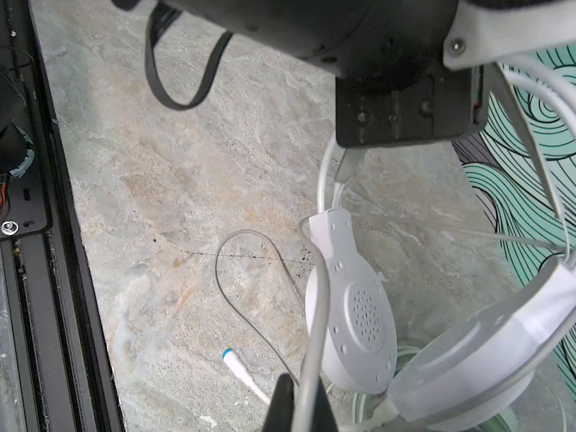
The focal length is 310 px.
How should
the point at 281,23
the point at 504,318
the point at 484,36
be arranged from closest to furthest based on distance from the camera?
the point at 281,23, the point at 484,36, the point at 504,318

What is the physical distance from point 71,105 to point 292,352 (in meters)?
0.447

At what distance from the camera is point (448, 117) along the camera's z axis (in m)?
0.126

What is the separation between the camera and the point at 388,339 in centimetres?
25.2

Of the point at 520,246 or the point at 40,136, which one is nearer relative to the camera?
the point at 40,136

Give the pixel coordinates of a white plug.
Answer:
(234,361)

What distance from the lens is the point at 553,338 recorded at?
15.7 centimetres

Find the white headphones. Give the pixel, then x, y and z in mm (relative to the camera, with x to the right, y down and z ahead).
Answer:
(356, 315), at (53, 71, 231)

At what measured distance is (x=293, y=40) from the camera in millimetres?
88

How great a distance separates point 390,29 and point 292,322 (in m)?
0.402

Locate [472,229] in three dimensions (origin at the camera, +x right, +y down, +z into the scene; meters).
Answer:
(0.381, 0.025, 0.616)

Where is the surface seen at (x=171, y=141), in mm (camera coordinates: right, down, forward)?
(-174, -105, 467)

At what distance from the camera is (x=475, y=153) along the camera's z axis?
659 mm

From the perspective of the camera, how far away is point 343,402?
1.413ft

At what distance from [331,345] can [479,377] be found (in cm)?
8.5

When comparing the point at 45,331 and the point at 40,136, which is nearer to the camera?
the point at 45,331

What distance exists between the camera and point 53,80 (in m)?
0.438

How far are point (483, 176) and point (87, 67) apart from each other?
2.483 feet

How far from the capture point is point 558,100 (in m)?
0.154
